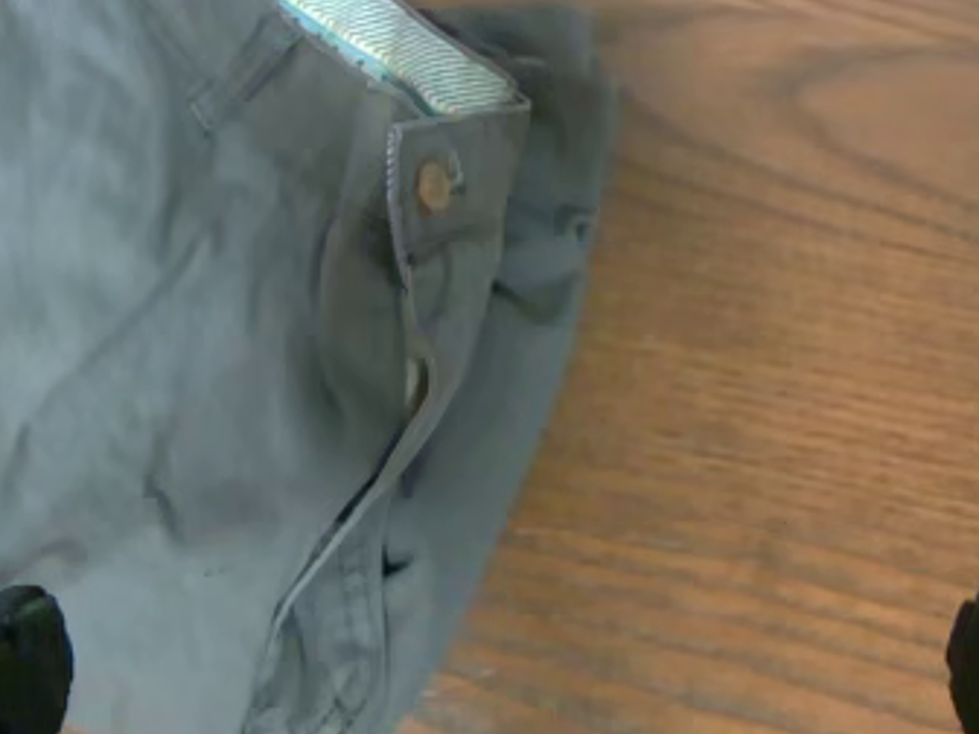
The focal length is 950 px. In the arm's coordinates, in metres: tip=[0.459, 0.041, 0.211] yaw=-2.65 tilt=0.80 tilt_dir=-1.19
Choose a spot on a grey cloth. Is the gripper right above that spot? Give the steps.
Grey cloth: at (83, 272)
Going straight down, the gripper lands at: (432, 635)
Error right in the picture ≈ -0.109 m
Error up in the picture ≈ 0.102 m
Picture right, in the arm's axes = (cos(yaw), sin(yaw)) = (cos(-2.65), sin(-2.65)) = (-0.882, -0.472)
Picture up, in the arm's axes = (-sin(yaw), cos(yaw)) = (0.472, -0.882)
Move = error right * picture right + error up * picture up = -0.109 * (-0.882, -0.472) + 0.102 * (0.472, -0.882) = (0.144, -0.039) m
Goal = tip + move = (0.459, 0.041) + (0.144, -0.039) = (0.603, 0.002) m
Length of the move = sqrt(0.144^2 + (-0.039)^2) = 0.149 m
Lined up (within 0.02 m)? 0.149 >= 0.02, so no
